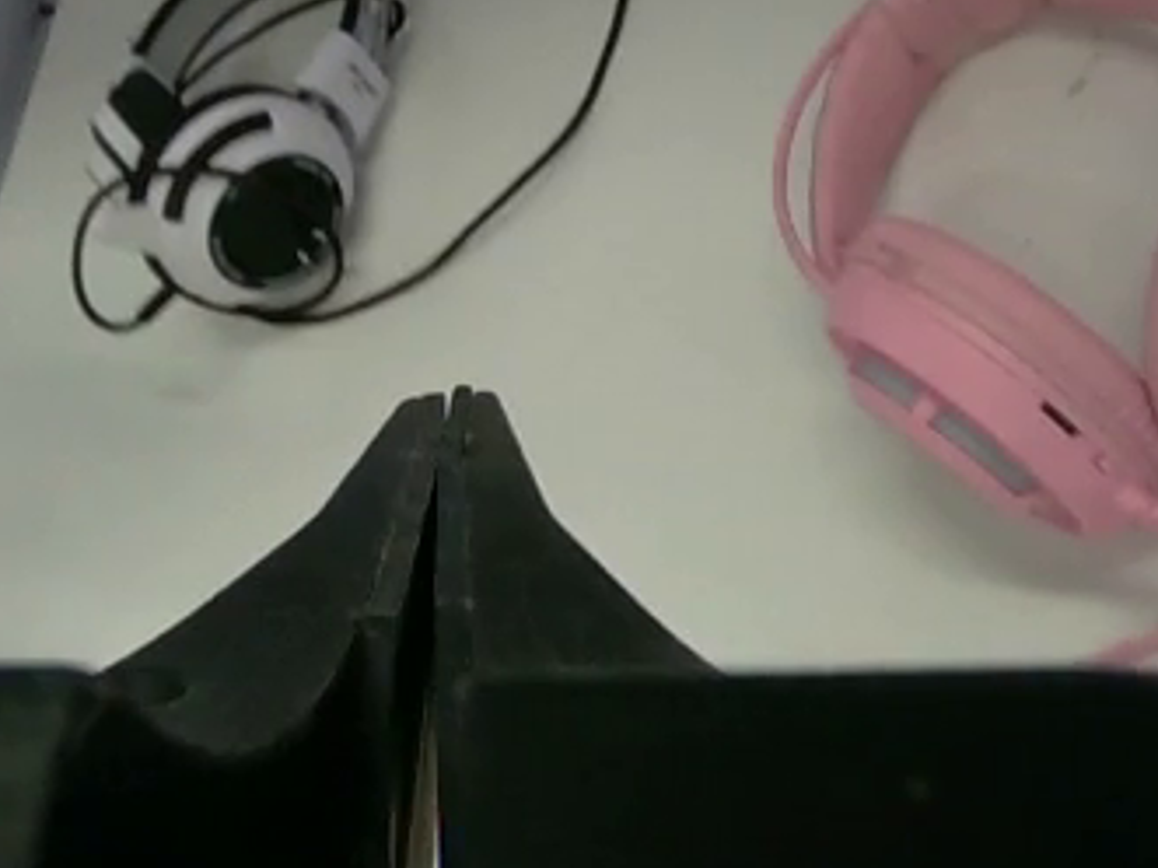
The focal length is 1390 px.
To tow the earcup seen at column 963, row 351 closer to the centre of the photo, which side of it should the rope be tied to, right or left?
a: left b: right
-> a
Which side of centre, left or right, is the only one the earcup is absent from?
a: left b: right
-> a
